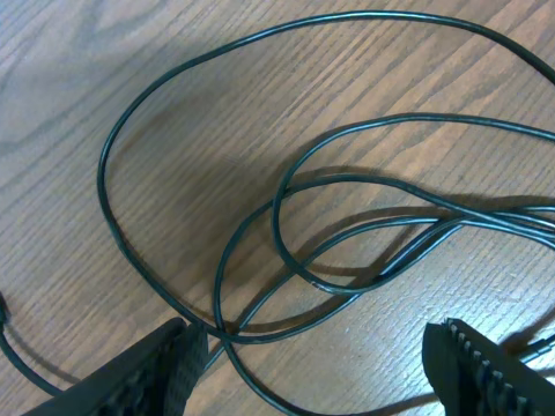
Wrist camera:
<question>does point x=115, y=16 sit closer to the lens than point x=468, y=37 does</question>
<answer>no</answer>
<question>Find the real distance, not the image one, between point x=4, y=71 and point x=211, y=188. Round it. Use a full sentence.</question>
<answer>A string stretched from point x=4, y=71 to point x=211, y=188 would measure 0.19 m.</answer>
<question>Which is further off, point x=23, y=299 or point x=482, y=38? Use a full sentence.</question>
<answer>Out of point x=23, y=299 and point x=482, y=38, the one further from the camera is point x=23, y=299.</answer>
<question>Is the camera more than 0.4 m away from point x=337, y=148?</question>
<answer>no</answer>
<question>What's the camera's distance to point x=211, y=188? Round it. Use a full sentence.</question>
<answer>The estimated depth of point x=211, y=188 from the camera is 0.24 m.</answer>
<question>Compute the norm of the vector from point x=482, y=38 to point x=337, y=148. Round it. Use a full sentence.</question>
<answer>A straight line from point x=482, y=38 to point x=337, y=148 would be 0.11 m long.</answer>
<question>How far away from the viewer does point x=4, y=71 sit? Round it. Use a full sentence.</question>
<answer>Seen from the camera, point x=4, y=71 lies at a depth of 0.30 m.</answer>
